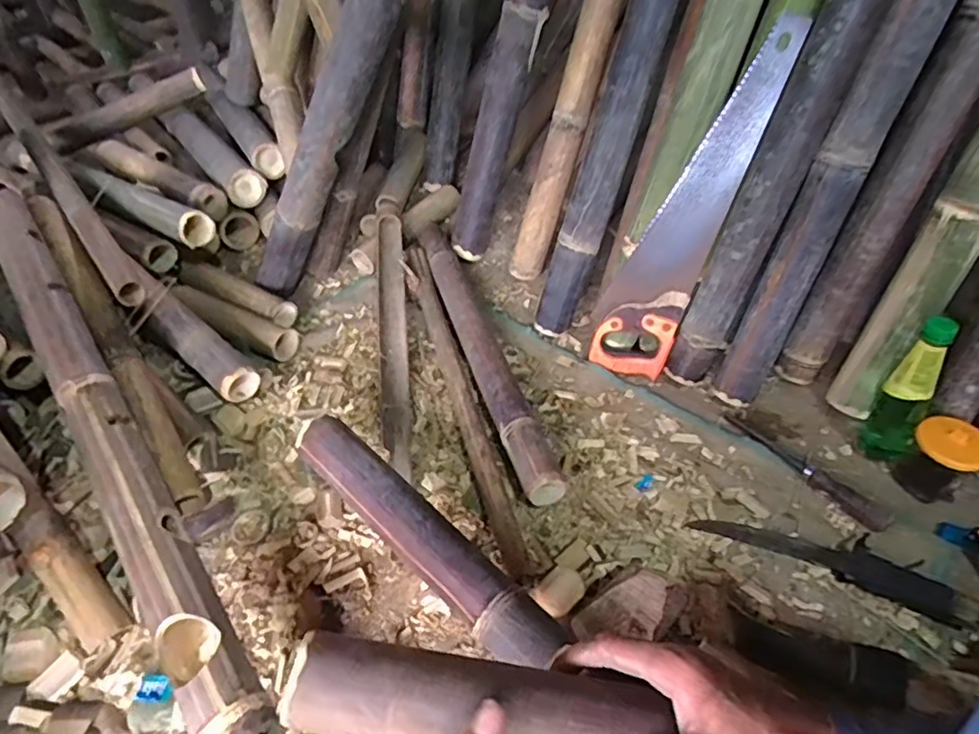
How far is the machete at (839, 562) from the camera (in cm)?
71.3
